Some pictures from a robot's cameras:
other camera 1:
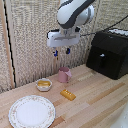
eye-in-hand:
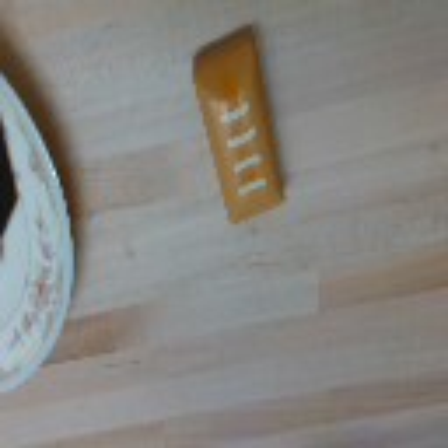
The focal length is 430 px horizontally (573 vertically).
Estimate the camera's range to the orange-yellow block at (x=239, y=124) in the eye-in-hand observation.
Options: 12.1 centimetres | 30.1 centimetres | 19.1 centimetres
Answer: 30.1 centimetres
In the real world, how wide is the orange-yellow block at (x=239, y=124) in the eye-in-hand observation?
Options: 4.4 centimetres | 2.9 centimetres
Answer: 4.4 centimetres
